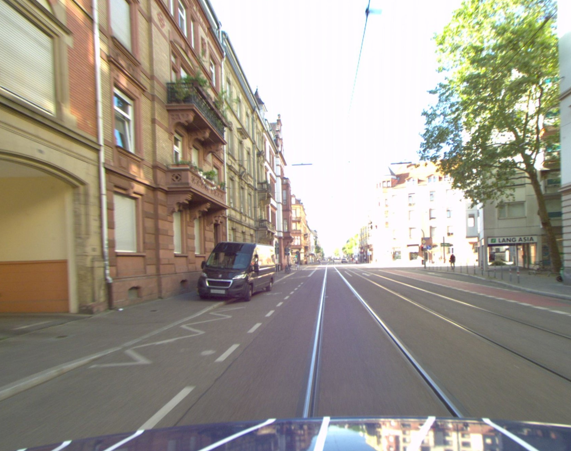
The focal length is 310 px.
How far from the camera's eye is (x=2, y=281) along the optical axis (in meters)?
10.3

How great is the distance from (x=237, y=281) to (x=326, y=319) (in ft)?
17.0

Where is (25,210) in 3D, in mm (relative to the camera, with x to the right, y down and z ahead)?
(-7498, -325, 10425)

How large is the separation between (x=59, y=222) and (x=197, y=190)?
5551 millimetres

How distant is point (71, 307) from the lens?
9793 millimetres

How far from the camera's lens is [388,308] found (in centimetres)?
918

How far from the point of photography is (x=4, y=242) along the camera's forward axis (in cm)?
1042

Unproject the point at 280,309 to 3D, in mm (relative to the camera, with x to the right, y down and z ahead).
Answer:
(-106, 2935, 10634)

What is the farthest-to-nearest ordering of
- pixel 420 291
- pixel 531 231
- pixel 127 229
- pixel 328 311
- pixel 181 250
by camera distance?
pixel 531 231, pixel 181 250, pixel 420 291, pixel 127 229, pixel 328 311

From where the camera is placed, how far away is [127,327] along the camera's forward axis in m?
8.77

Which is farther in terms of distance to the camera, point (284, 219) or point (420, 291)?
point (284, 219)

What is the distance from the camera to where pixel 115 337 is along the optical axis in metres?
7.72

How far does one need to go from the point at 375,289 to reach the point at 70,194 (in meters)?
12.3

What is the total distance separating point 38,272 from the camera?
33.4 ft

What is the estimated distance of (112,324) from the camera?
364 inches

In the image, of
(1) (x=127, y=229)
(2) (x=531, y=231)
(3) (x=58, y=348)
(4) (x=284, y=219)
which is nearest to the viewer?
(3) (x=58, y=348)

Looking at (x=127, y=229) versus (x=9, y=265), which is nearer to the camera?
(x=9, y=265)

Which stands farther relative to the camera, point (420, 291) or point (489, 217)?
point (489, 217)

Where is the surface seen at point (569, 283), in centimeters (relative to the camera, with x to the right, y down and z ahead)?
(1270, 252, 1205)

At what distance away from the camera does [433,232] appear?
5792 centimetres

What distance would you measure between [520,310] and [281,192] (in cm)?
3911

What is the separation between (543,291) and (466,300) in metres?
4.39

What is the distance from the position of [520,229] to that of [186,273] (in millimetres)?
27488
